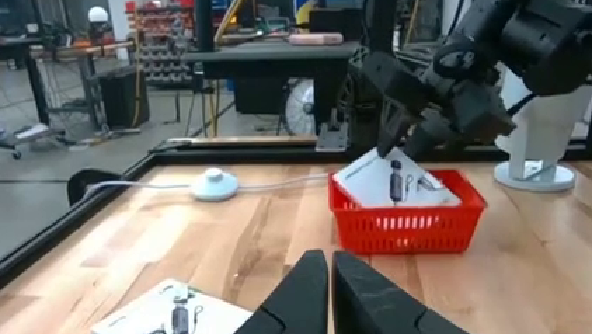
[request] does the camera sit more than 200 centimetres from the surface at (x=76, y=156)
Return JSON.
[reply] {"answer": true}
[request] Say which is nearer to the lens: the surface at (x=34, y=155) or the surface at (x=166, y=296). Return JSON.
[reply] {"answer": "surface at (x=166, y=296)"}
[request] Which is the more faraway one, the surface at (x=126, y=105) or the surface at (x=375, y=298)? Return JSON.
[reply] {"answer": "surface at (x=126, y=105)"}
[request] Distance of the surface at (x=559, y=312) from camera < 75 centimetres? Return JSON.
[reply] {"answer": true}
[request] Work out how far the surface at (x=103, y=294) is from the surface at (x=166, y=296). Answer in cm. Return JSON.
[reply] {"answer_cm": 7.9}
